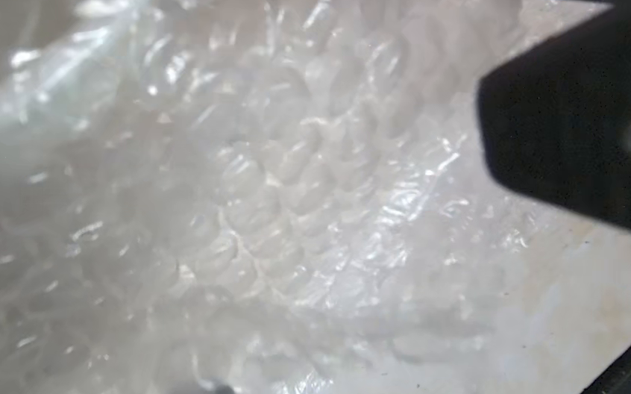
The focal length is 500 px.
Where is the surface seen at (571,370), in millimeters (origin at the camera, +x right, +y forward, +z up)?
(92, 228, -60)

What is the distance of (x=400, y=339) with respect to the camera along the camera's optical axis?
0.593ft

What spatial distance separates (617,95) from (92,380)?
12.2 centimetres

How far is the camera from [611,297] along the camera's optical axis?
23.7 cm

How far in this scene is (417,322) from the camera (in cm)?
18.4

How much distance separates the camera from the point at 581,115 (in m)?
0.07

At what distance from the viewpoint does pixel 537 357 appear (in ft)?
0.71

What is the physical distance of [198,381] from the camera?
0.464 ft

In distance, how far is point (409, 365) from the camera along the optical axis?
0.18 metres

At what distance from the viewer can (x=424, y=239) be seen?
0.18 metres

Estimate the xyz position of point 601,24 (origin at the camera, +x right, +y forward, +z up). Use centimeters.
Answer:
(3.0, 6.3, 1.8)

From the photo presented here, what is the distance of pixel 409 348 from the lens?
18.3 cm

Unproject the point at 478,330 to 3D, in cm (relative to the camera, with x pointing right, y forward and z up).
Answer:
(5.3, 20.0, -4.2)
